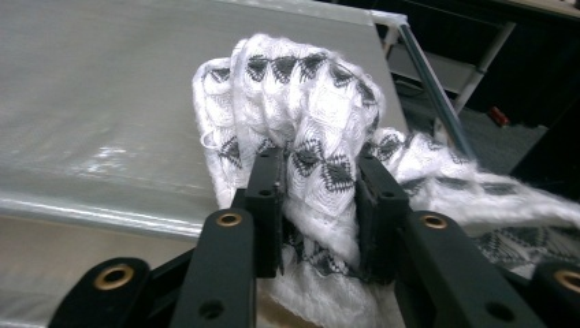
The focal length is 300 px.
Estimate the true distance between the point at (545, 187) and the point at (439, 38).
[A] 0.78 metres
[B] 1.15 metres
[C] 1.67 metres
[A]
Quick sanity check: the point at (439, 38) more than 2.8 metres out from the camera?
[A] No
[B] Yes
[A]
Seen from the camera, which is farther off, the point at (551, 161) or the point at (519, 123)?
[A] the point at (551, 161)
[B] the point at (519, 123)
[B]
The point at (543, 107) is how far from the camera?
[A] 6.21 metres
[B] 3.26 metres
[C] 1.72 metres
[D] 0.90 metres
[C]
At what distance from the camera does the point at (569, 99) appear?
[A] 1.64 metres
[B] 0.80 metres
[A]
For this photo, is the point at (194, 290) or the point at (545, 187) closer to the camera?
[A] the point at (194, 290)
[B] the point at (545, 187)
[A]
